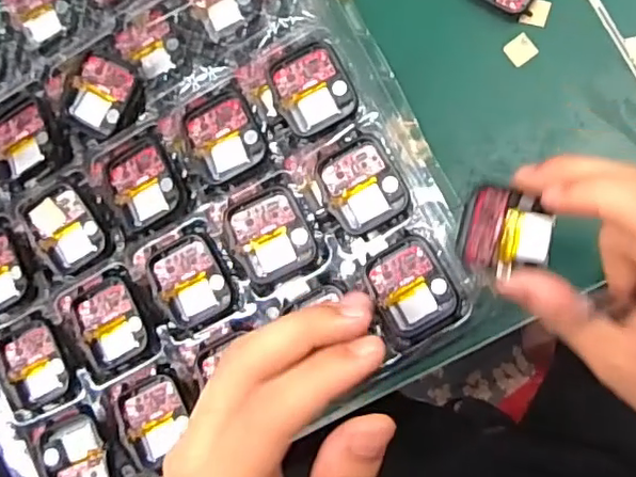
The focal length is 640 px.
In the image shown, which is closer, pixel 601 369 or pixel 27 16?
pixel 601 369

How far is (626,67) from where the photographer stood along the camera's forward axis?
1.126 feet

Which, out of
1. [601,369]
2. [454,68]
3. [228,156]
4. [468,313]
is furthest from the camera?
[454,68]

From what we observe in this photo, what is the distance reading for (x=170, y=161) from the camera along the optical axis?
0.344 meters

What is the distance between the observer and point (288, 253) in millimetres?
327

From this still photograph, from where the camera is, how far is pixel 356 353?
0.224 meters

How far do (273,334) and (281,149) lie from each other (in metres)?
0.119

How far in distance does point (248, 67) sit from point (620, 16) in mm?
214

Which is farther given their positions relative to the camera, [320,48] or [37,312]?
[37,312]

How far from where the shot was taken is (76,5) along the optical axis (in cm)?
37.8

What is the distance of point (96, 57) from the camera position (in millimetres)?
358

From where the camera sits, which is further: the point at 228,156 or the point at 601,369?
the point at 228,156

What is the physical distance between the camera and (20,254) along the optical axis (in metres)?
0.368

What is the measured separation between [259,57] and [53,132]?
0.390 feet

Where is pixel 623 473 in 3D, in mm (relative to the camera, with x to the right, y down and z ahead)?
(242, 185, 482)

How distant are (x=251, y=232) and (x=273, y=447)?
0.130m

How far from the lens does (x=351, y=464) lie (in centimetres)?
22.7

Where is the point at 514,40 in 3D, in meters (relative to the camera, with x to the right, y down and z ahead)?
(0.118, -0.118, 0.364)

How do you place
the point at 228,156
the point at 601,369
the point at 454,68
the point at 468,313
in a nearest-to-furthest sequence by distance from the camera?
the point at 601,369 < the point at 468,313 < the point at 228,156 < the point at 454,68

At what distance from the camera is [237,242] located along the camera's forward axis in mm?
326

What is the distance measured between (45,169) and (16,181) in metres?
0.017

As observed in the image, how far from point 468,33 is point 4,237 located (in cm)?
28.5

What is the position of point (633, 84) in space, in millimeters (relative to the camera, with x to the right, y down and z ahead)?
(181, -88, 342)
